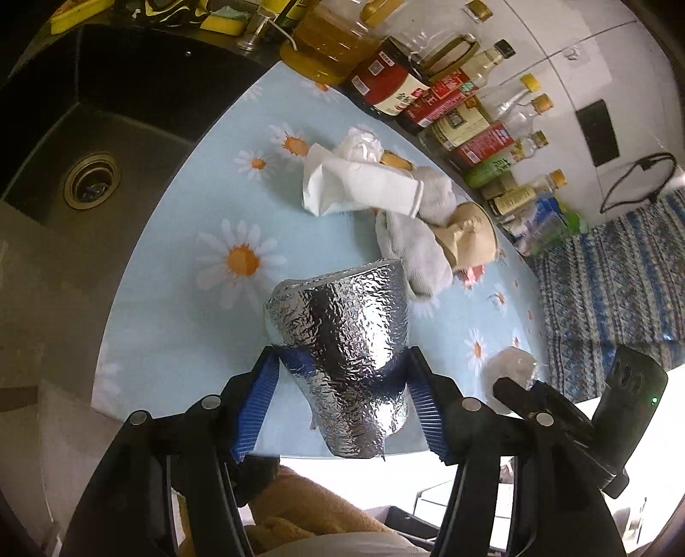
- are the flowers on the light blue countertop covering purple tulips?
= no, they're white daisy-like flowers with orange centers.
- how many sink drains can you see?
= there's one drain visible, in the dark sink.
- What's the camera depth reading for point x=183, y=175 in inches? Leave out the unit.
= 6.1
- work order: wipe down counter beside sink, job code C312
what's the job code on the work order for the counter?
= it's C312
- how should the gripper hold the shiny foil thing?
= squeeze it gently from both sides, since foil can crumple or tear easily.
